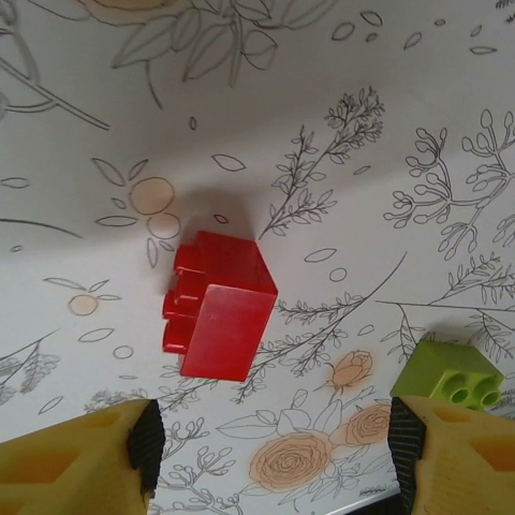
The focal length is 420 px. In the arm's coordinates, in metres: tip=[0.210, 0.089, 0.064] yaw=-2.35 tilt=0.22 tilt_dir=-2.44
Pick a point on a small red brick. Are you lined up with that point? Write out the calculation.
Small red brick: at (218, 311)
Going straight down, the gripper lands at: (256, 346)
Error right in the picture ~ -0.009 m
Error up in the picture ~ 0.013 m
Picture right, in the arm's axes = (cos(yaw), sin(yaw)) = (cos(-2.35), sin(-2.35)) = (-0.703, -0.711)
Picture up, in the arm's axes = (-sin(yaw), cos(yaw)) = (0.711, -0.703)
Move = error right * picture right + error up * picture up = -0.009 * (-0.703, -0.711) + 0.013 * (0.711, -0.703) = (0.016, -0.003) m
Target = tip + move = (0.210, 0.089) + (0.016, -0.003) = (0.226, 0.086) m
Distance to move = sqrt(0.016**2 + (-0.003)**2) = 0.016 m
Lined up (within 0.02 m)? 0.016 < 0.02, so yes
